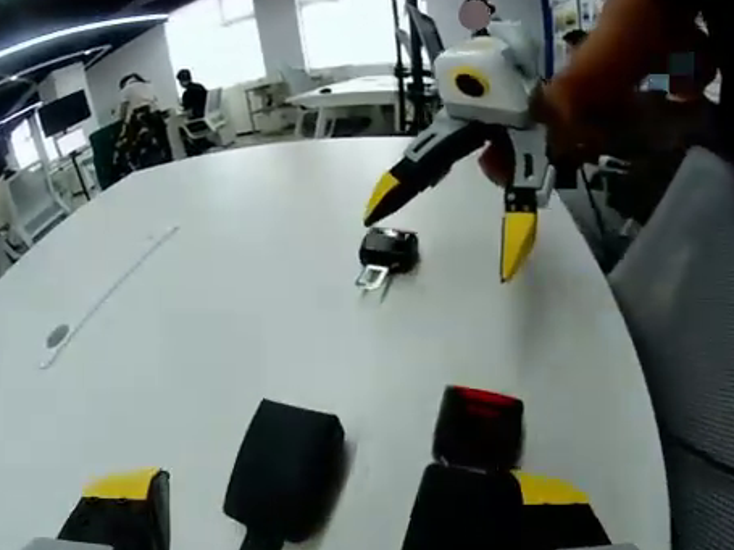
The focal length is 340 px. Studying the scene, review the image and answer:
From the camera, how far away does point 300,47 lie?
3.723 meters

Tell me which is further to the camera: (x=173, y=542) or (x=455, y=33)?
(x=455, y=33)

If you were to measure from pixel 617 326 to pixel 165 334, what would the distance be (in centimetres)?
42.0

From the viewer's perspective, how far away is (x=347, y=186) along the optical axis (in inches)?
20.29

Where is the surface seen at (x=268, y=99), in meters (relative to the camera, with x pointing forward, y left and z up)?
(4.088, 1.263, 2.436)

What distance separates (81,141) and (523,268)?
4494mm

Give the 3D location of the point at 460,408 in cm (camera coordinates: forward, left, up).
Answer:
(17.4, -5.3, -7.2)

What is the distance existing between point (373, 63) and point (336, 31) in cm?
66.0

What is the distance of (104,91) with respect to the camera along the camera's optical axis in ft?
13.299

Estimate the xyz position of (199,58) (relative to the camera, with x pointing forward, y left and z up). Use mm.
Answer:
(3843, 2316, 3275)

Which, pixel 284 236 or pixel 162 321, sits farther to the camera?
pixel 284 236

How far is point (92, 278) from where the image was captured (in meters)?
0.387

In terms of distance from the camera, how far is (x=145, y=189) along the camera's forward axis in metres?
0.707

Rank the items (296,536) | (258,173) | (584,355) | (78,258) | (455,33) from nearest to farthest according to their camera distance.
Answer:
(296,536) → (584,355) → (78,258) → (258,173) → (455,33)

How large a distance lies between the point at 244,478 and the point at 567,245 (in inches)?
15.32

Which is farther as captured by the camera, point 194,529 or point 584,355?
point 584,355

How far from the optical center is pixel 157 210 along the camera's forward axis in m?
0.557

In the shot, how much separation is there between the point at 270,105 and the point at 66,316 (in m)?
4.587

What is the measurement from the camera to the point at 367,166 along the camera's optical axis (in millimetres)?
591

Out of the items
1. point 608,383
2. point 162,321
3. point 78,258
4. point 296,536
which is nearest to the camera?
point 296,536

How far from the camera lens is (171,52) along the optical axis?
12.439 feet

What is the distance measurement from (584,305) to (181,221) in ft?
1.827

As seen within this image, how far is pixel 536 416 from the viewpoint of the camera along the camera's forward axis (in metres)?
0.192
